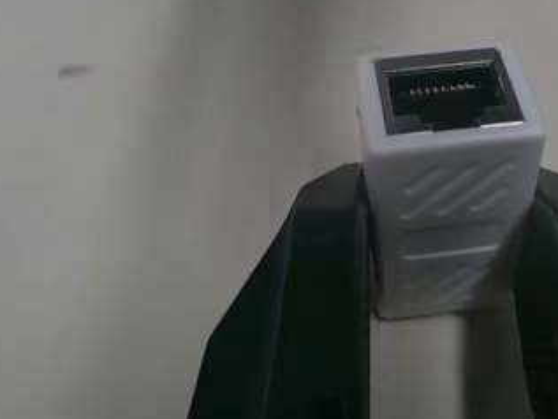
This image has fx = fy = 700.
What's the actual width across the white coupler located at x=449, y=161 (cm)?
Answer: 2.0 cm
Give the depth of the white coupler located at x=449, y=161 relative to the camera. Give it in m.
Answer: 0.078 m
